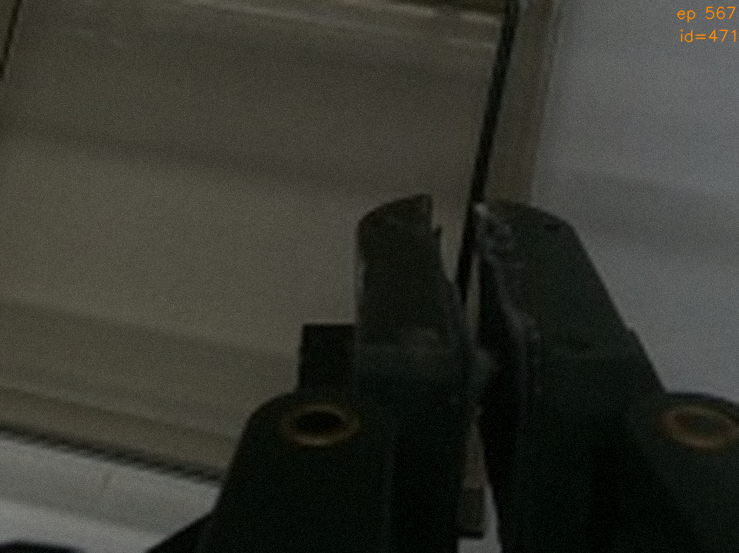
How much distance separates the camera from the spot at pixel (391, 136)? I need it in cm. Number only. 13.0
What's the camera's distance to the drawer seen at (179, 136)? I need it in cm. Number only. 13.4
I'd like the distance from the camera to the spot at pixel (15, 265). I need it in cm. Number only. 13.5
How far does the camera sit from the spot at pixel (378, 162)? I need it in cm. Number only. 13.0
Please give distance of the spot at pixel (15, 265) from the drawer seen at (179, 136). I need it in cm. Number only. 3.0
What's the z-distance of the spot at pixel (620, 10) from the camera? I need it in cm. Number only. 12.9
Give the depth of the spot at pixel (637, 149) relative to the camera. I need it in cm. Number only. 12.7
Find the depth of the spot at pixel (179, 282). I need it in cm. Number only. 13.2
